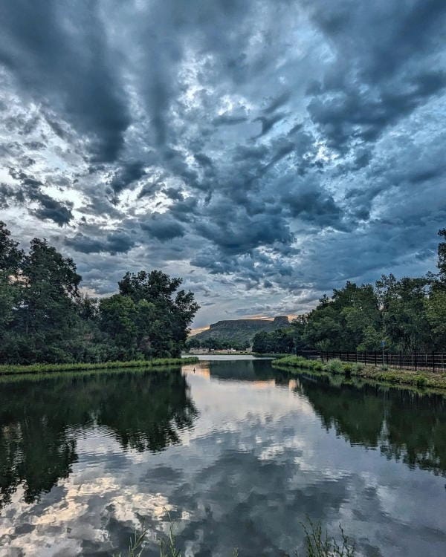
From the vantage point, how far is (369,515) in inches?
371

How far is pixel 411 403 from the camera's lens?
26094 mm

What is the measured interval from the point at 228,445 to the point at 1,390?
97.4ft

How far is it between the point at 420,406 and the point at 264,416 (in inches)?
420

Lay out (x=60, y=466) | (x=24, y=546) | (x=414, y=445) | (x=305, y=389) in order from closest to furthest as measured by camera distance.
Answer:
(x=24, y=546) < (x=60, y=466) < (x=414, y=445) < (x=305, y=389)

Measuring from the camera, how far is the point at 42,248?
73938 millimetres

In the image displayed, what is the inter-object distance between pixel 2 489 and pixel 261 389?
98.1ft

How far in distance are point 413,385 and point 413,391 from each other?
3.25 m

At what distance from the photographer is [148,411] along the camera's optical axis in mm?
24719

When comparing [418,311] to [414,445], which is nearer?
[414,445]

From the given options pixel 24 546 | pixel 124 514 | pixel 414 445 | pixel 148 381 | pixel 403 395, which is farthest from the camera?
pixel 148 381

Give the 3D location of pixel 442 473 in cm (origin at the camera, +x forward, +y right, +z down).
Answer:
(1248, 739, 657)

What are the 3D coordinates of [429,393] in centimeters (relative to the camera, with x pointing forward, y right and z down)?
(3034, 1687, 946)

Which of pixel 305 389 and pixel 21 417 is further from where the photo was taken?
pixel 305 389

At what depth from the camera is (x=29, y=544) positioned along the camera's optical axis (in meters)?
8.16

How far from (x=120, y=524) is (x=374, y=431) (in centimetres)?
1402

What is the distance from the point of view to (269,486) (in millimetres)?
11383

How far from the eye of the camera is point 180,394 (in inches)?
1348

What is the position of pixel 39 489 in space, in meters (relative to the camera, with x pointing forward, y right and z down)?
(11.16, -5.51, 6.36)

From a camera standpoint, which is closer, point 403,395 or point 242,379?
point 403,395

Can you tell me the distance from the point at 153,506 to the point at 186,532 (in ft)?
5.75

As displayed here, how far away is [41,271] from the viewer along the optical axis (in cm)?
6906

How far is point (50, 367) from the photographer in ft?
199
